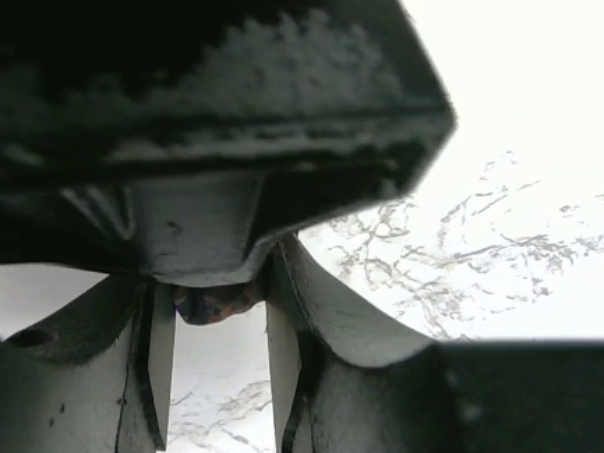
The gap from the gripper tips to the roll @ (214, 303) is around 1 inch.
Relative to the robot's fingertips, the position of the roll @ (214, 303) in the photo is lower.
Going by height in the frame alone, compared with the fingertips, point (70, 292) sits lower.
